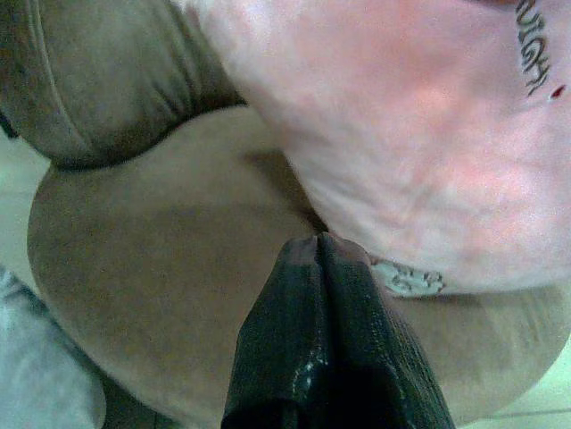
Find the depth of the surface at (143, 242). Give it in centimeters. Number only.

39.0

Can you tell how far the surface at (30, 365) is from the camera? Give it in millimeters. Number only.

351

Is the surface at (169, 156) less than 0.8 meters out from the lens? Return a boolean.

true

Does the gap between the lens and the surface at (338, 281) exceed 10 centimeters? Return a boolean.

false

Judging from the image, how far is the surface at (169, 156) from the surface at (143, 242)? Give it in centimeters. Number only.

13.7

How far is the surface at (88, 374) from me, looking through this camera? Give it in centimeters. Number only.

36.3

